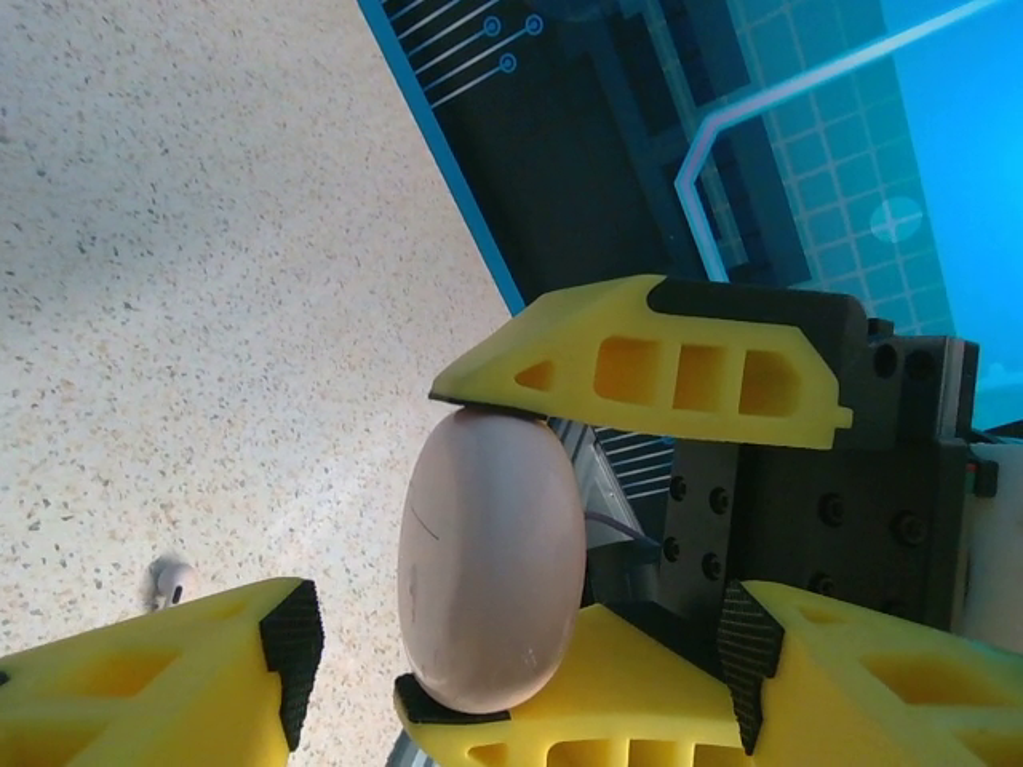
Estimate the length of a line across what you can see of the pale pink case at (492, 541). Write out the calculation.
True size ≈ 4.4 cm
Edge pixels: (477, 712), (504, 415)
Size in the image = √((504 - 477)² + (712 - 415)²) = 298 px
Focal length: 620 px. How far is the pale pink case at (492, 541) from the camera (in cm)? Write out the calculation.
Distance = focal length × true size / size in the image = 620 × 4.4 / 298 = 9.2 cm
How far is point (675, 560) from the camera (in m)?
0.161
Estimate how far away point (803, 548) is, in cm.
12.9
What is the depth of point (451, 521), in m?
0.089
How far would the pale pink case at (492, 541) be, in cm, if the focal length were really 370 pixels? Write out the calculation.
Distance = focal length × true size / size in the image = 370 × 4.4 / 298 = 5.5 cm
